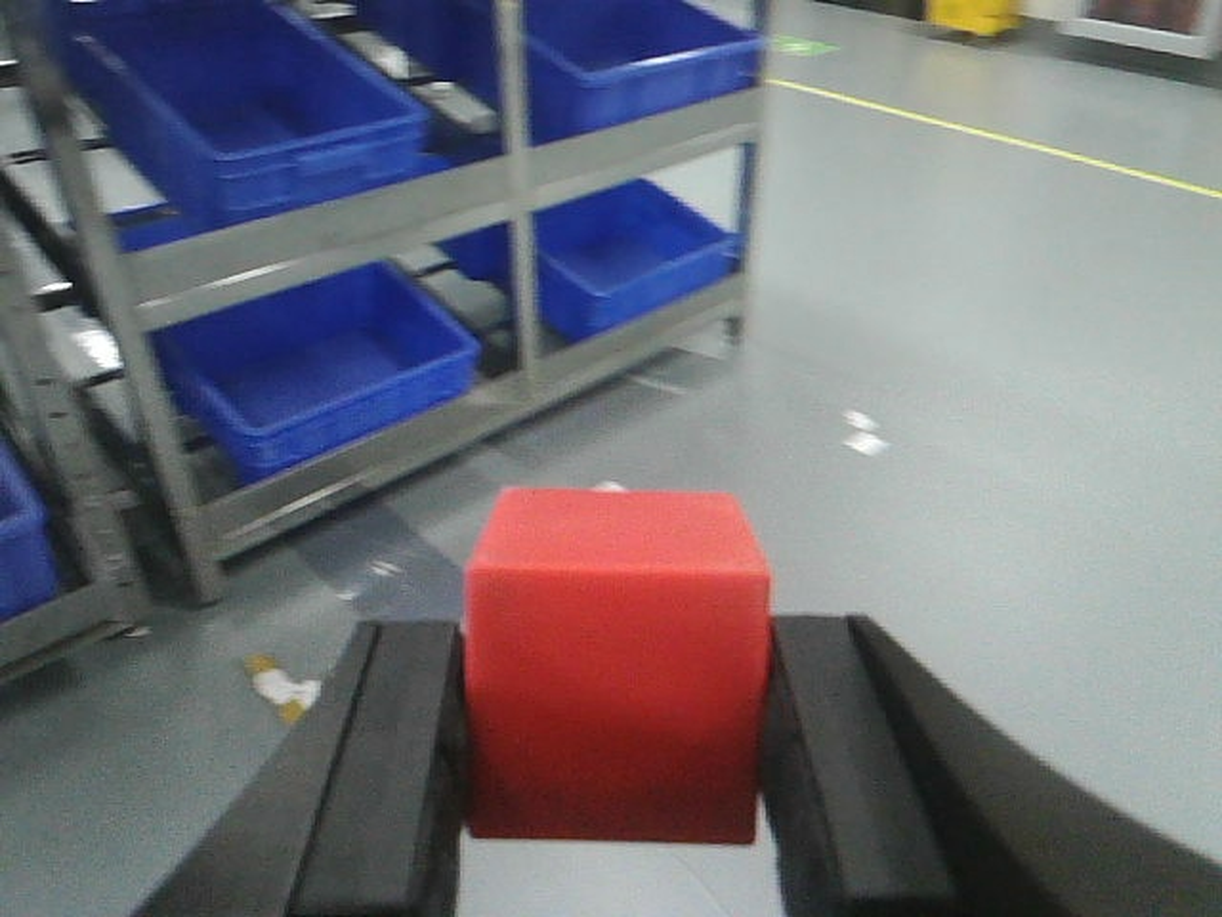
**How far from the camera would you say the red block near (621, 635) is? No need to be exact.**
Depth: 10cm.

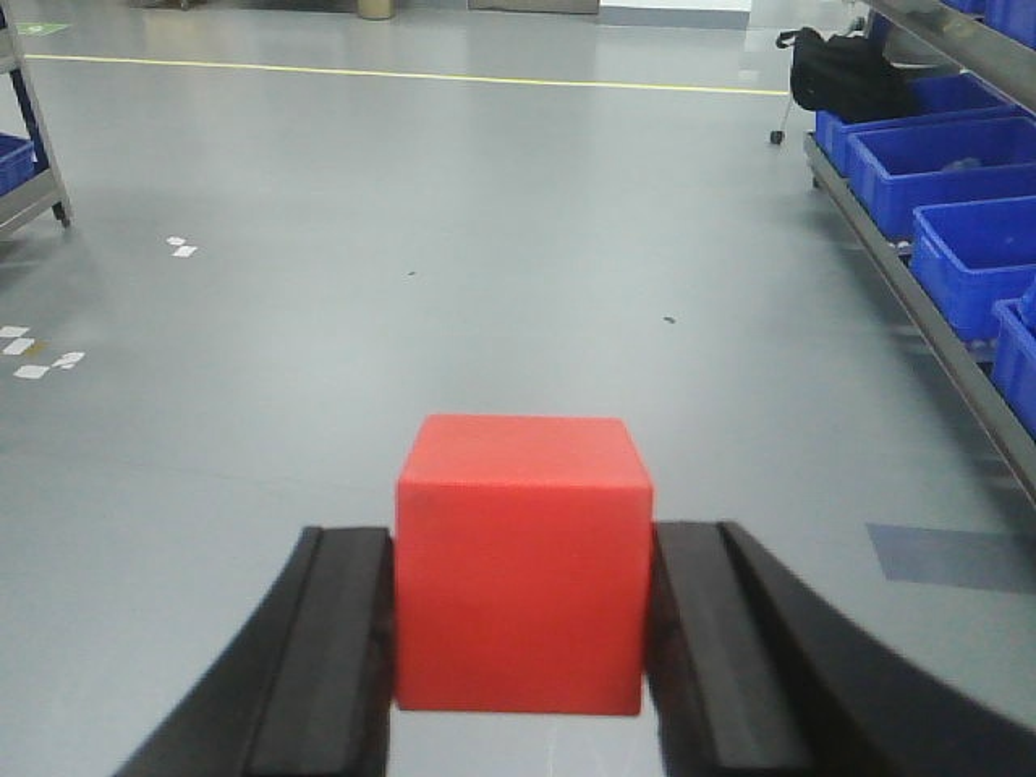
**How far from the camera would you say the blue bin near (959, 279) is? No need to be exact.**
Depth: 157cm.

